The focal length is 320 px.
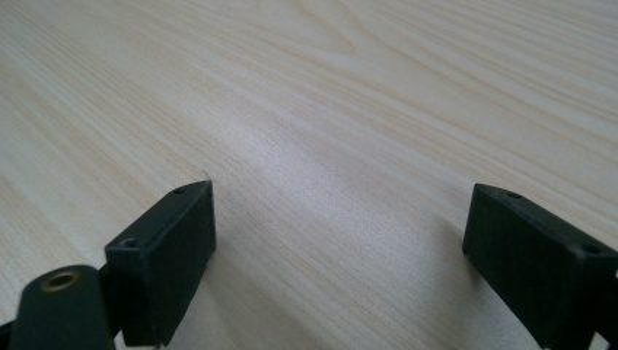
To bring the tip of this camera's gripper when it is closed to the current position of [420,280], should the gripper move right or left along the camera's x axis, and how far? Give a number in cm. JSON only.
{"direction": "right", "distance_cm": 2.6}

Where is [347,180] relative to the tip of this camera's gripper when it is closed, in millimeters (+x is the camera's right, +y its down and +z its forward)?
(5, -5, 2)

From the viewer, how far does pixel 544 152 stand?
0.120 m

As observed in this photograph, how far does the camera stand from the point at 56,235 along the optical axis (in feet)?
0.342

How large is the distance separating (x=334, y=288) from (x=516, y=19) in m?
0.159

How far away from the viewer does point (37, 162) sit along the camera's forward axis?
118mm

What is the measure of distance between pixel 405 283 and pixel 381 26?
0.120m

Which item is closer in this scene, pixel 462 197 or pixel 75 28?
pixel 462 197

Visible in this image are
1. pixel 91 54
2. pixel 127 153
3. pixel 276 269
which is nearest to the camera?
pixel 276 269

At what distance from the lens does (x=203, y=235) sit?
3.15 inches

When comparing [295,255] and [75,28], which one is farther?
[75,28]

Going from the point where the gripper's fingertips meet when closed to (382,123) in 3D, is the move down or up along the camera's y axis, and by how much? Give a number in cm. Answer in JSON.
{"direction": "up", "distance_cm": 2.7}

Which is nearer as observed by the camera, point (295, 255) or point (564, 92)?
point (295, 255)

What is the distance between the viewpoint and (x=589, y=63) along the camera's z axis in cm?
14.2

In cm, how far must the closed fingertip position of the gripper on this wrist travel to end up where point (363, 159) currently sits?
1.8

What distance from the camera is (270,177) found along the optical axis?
0.115 m

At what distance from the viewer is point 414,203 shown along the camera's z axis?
0.360ft

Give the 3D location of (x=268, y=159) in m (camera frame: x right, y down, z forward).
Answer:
(-0.015, -0.006, 0.118)

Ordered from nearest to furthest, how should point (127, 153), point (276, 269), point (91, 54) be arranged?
point (276, 269) → point (127, 153) → point (91, 54)

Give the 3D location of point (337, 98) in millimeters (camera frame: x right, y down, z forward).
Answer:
(12, -32, 132)

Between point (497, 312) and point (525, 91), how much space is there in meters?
0.094

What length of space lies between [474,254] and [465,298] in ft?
0.044

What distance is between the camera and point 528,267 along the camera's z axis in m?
0.066

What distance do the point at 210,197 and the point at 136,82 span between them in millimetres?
85

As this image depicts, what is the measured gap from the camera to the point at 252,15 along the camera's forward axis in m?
0.159

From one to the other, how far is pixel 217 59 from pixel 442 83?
0.329ft

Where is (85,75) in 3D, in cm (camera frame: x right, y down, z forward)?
(-9.9, -4.4, 13.9)
